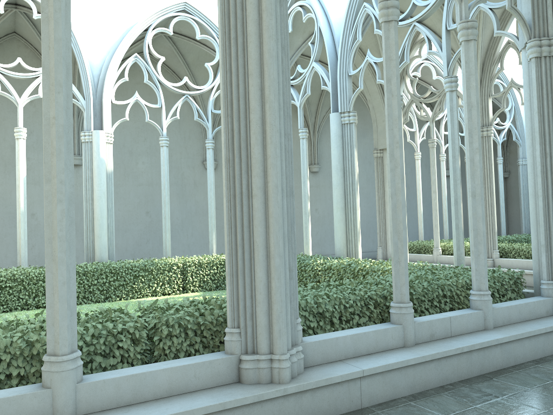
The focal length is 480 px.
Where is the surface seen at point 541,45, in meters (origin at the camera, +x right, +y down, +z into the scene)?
(3.59, -2.19, 6.47)

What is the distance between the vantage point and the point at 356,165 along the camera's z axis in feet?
34.0

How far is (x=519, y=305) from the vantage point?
5.97 metres

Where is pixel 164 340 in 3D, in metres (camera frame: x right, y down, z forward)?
(-0.98, 1.16, 4.18)

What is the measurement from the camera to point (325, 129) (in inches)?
799

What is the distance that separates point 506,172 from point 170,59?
748 inches

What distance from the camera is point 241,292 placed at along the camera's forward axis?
4094 mm

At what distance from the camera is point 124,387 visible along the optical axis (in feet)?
11.8

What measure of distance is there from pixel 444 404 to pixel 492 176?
965 centimetres

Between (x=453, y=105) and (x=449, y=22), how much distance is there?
4.53ft

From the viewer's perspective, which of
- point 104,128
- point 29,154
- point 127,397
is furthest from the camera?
point 29,154

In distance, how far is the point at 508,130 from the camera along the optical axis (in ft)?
84.3

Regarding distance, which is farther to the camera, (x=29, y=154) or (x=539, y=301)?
(x=29, y=154)

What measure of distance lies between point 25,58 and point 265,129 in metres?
13.7

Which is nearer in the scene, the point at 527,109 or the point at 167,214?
the point at 527,109

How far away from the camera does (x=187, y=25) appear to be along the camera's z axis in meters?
14.1

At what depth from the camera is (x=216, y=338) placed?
4403 mm

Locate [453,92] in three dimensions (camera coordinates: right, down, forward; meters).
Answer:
(2.98, -1.94, 8.05)

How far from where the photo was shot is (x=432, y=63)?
17.6 m

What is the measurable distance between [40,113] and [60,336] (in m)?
13.5

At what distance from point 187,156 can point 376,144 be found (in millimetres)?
6665

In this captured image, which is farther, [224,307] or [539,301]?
[539,301]

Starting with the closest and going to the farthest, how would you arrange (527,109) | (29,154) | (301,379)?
(301,379), (527,109), (29,154)
